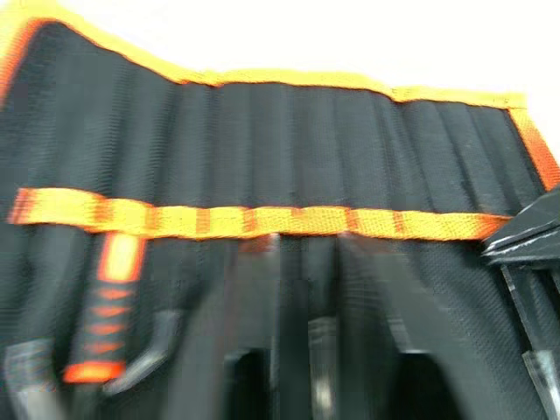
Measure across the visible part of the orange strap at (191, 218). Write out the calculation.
Actual size: about 14.2 cm
Opposite edges: (16, 208), (488, 236)
Size in pixels = sqrt((488 - 16)^2 + (236 - 208)^2) = 473 px
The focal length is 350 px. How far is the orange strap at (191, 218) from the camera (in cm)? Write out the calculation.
Depth = focal length * actual size / size in pixels = 350 * 14.2 / 473 = 10.5 cm
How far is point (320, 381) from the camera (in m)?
0.08
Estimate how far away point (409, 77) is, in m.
0.16
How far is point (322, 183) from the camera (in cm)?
11.5
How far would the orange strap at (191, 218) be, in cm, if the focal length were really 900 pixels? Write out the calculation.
Depth = focal length * actual size / size in pixels = 900 * 14.2 / 473 = 27.0 cm
